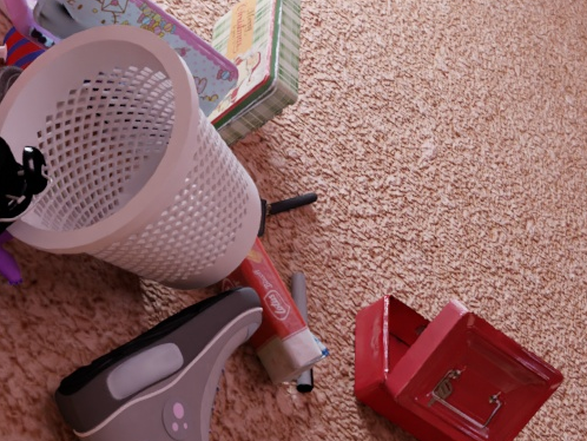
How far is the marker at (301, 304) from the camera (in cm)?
111.6
